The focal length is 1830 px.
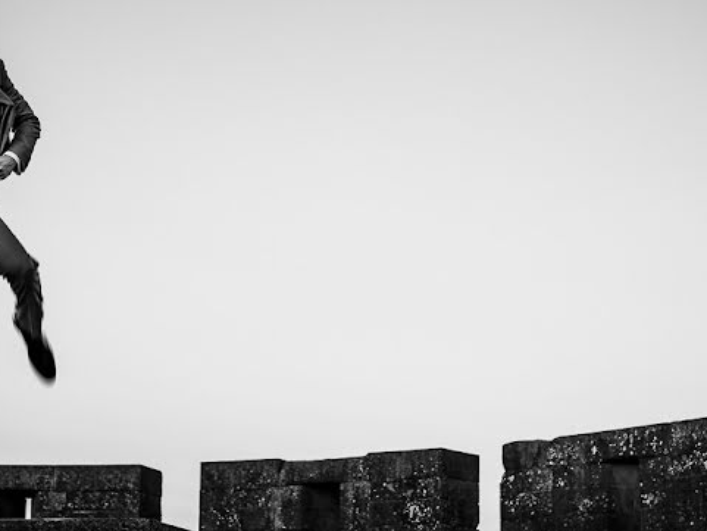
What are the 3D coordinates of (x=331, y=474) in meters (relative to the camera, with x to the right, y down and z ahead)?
(-0.20, 1.87, 16.41)

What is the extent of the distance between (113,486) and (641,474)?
14.6ft

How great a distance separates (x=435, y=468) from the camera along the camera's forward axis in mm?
15745

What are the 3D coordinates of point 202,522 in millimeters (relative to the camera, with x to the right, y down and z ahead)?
(-1394, 2369, 16873)

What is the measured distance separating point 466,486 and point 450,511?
34 cm

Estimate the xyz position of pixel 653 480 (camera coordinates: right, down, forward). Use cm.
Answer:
(240, 172, 1466)

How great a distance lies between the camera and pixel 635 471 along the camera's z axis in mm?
15270

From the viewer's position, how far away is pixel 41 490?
1589cm

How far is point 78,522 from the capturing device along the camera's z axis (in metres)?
8.19

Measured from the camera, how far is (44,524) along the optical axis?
822 cm

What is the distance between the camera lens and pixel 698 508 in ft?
46.9

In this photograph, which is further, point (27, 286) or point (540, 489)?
point (540, 489)

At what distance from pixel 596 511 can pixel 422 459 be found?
168 cm

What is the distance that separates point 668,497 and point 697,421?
2.18 ft

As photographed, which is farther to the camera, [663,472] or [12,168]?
[663,472]

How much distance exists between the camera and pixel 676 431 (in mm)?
14526

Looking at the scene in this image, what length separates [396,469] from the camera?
15967 mm

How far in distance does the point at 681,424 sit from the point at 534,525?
164 cm

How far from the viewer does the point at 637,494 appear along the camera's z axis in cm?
1518

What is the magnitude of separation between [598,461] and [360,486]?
2.30 m
